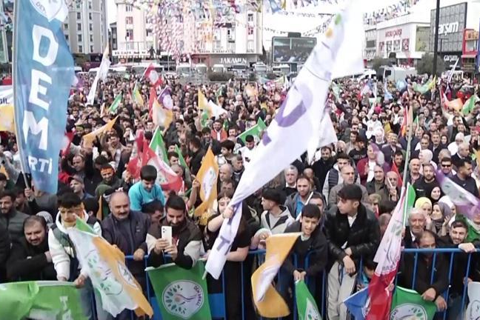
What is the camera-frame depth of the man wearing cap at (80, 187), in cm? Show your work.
Edge pixels: (72, 176), (86, 199)
Physical size parallel to the image plane: about 29.9 cm
Size in the image = sqrt((86 - 72)^2 + (199 - 176)^2) = 27 px
Focal length: about 550 px
Depth = focal length * physical size / size in the image = 550 * 29.9 / 27 = 609.1 cm
